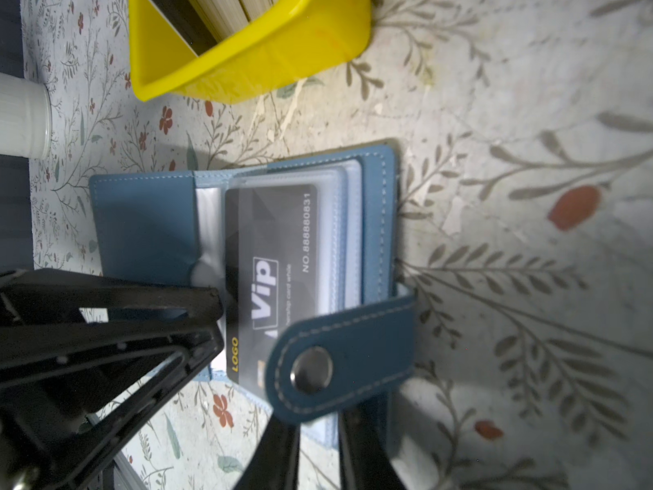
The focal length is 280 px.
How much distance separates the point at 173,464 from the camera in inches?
7.73

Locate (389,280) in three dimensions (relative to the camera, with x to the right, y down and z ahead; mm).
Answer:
(20, 10, 86)

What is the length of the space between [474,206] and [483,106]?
2.5cm

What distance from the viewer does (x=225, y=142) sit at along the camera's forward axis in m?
0.14

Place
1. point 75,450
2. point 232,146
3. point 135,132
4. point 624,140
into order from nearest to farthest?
point 624,140
point 75,450
point 232,146
point 135,132

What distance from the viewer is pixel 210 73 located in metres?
0.09

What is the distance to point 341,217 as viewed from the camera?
84mm

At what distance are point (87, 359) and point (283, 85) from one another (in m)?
0.12

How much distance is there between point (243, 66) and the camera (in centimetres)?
8.8

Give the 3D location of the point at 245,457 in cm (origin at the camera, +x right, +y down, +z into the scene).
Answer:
(-1.9, 4.6, 6.5)

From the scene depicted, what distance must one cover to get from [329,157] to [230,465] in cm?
16.4

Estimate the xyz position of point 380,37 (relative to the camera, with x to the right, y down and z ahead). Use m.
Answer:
(0.018, -0.065, 0.091)

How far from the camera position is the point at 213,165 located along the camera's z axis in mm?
148

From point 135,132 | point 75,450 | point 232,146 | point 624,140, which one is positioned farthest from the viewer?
point 135,132

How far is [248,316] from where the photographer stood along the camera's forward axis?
107mm

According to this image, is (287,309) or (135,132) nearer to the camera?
(287,309)

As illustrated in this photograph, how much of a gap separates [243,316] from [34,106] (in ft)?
1.40

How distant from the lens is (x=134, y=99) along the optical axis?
0.20 m

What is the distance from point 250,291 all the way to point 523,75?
10.4 cm

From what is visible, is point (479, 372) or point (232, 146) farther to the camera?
point (232, 146)

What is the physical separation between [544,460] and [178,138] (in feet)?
0.68

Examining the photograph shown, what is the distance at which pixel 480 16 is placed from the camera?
0.07m
